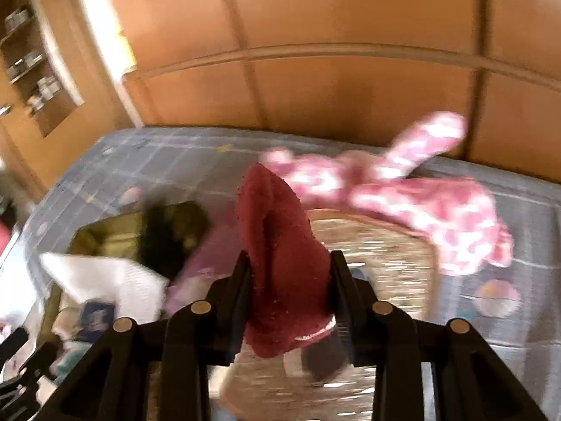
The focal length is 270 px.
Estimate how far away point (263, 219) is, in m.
0.115
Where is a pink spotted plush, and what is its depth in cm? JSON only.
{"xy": [425, 188], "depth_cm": 20.1}
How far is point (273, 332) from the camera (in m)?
0.094
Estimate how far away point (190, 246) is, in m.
0.280
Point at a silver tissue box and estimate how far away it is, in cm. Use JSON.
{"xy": [382, 252], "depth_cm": 16.8}
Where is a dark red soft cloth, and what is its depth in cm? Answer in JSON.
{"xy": [282, 265], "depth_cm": 10.2}
